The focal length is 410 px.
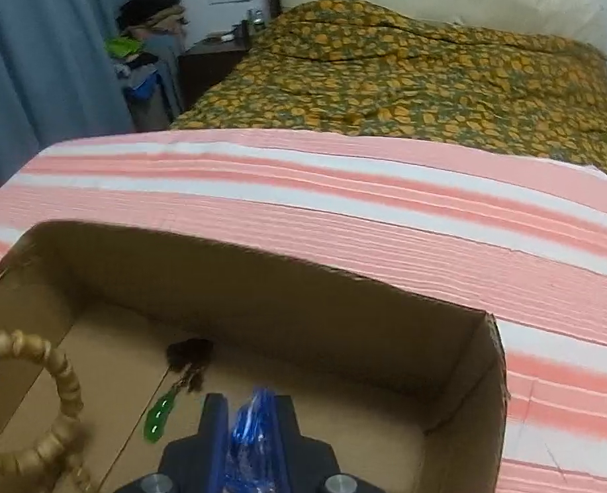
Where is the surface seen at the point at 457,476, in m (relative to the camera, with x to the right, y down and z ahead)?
(0.070, 0.094, 0.145)

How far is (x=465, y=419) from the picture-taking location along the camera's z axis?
6.53 inches

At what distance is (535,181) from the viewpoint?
41.1 centimetres

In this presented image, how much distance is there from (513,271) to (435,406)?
16.0 centimetres

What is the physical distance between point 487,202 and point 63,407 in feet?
1.318

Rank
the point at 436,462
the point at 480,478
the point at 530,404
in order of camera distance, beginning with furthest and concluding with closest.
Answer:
the point at 530,404 → the point at 436,462 → the point at 480,478

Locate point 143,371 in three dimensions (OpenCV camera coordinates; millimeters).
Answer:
(-108, 84, 251)

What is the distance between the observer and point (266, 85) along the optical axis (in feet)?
4.749

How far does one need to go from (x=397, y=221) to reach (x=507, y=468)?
0.748ft

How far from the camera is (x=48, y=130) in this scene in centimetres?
141.0

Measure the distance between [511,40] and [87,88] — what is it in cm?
192.3

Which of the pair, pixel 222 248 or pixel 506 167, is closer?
pixel 222 248

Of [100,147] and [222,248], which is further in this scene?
[100,147]

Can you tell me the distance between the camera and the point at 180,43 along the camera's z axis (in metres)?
2.066

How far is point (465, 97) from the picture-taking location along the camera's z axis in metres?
1.315

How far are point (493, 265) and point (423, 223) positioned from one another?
7.5 cm

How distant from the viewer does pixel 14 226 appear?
40.6 cm

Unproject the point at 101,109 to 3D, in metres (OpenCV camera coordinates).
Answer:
(-0.888, -0.654, 1.617)

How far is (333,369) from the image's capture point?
23.6cm

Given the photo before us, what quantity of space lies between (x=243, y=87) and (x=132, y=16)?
3.641 feet

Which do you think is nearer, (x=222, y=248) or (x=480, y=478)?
(x=480, y=478)

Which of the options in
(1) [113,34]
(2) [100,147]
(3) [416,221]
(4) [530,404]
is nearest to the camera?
(4) [530,404]

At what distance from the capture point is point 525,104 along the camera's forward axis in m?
1.330
